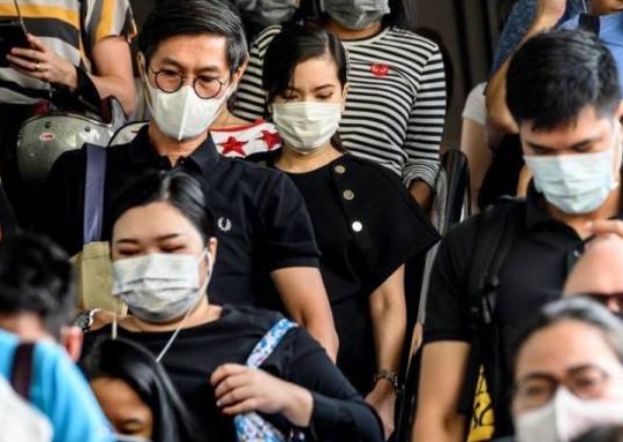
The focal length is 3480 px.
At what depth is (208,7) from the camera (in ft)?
32.8

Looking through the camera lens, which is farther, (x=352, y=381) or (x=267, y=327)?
(x=352, y=381)

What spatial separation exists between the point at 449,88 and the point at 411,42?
39.8 inches

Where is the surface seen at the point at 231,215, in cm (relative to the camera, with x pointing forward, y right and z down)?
(947, -22, -2)

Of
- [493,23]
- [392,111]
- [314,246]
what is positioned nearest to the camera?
[314,246]

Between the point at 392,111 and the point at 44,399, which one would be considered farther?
the point at 392,111

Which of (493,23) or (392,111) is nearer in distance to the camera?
(392,111)

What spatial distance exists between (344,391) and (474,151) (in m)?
3.34

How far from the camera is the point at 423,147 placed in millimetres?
11379

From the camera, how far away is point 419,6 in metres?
15.6

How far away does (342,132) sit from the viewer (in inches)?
439

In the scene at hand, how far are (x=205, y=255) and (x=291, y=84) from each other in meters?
1.77

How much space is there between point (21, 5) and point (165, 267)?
10.0 ft

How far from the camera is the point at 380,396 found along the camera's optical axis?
9865 mm

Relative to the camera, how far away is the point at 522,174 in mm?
9922

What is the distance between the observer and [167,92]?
9735 millimetres

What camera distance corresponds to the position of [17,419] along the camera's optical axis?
239 inches

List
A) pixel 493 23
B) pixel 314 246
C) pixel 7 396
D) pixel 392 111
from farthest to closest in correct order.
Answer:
pixel 493 23 > pixel 392 111 > pixel 314 246 > pixel 7 396

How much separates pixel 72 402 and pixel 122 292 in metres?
2.17

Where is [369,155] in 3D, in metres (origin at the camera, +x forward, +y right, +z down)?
(11.18, 0.19, -0.21)

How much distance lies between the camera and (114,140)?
10.4 metres

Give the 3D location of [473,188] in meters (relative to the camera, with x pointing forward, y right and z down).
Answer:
(11.67, 0.54, -0.11)

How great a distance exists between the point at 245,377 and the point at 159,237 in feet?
1.92
